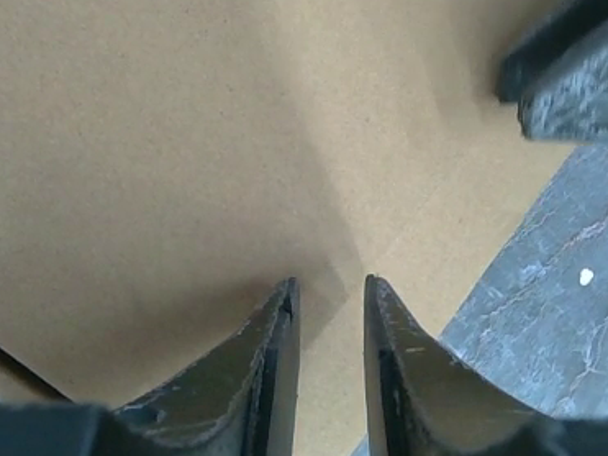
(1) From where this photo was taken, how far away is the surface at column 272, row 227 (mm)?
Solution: 151 mm.
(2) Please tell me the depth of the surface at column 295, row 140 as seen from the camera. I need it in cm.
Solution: 15 cm.
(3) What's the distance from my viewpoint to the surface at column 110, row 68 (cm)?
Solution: 13 cm.
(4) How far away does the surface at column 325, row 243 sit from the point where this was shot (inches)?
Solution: 6 in.
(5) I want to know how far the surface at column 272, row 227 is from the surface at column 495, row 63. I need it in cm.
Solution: 8 cm.
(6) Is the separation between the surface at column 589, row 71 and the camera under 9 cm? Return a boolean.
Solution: False
